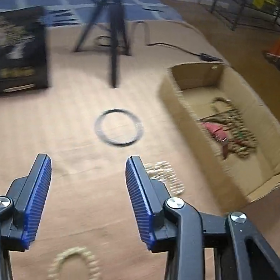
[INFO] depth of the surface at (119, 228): 0.261 metres
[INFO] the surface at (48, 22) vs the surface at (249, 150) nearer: The surface at (249, 150)
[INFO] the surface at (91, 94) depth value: 0.373 metres
